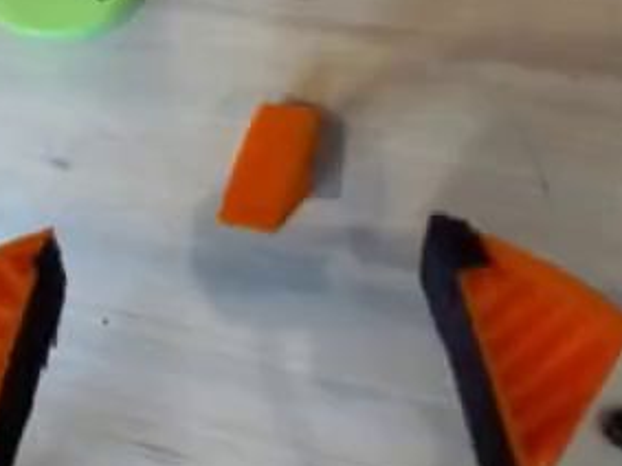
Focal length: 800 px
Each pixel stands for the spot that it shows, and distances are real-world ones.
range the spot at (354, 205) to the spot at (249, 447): 12 cm.
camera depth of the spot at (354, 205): 36 cm.
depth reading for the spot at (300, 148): 31 cm.
